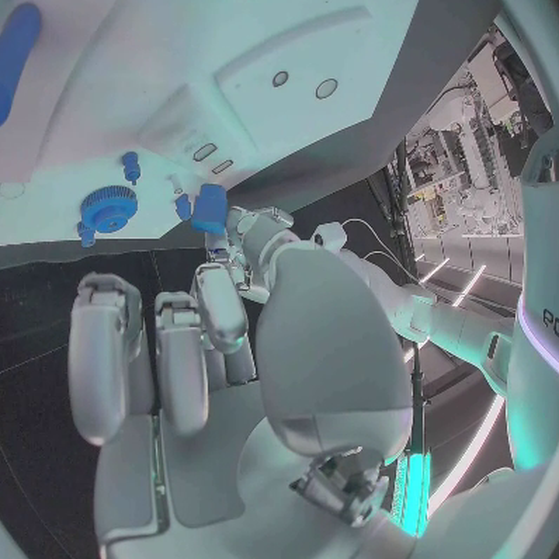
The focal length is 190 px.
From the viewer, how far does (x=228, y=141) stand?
0.153m

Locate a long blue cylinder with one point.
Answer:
[4, 65]

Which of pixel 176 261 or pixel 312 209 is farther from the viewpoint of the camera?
pixel 176 261

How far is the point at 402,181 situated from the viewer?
21.35 inches

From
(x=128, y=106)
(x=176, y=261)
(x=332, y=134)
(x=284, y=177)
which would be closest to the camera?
(x=128, y=106)

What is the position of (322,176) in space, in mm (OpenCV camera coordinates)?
(100, -185, 396)

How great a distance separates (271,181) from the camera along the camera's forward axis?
1.035 feet

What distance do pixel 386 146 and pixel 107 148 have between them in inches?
19.15

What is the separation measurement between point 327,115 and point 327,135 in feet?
0.174

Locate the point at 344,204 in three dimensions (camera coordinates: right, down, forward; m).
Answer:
(0.239, -0.214, 0.640)

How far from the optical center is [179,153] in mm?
132

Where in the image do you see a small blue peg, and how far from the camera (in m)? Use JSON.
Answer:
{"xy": [132, 165], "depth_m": 0.108}

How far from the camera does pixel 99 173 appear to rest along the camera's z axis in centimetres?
9.9

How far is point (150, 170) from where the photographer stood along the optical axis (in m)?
0.140

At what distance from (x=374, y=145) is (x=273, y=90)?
306 millimetres

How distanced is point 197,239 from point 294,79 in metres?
0.410

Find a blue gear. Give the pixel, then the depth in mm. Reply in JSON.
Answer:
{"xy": [107, 207], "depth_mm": 125}

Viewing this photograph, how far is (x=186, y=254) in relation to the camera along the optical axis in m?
0.868

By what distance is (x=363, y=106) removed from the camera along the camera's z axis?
0.580 ft
